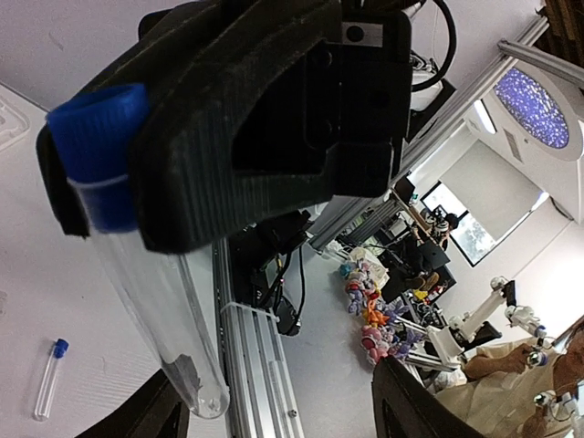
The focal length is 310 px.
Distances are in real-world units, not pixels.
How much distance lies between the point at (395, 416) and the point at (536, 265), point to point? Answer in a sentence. That's roughly 504.5 cm.
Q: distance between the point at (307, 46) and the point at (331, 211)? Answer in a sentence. I get 72.6 cm.
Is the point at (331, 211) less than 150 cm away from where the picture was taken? Yep.
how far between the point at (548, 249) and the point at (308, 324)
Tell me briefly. Close to 480.7 cm.
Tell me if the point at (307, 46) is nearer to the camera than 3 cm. Nope.
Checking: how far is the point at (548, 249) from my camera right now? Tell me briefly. About 339.6 cm.
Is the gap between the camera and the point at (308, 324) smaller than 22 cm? Nope.
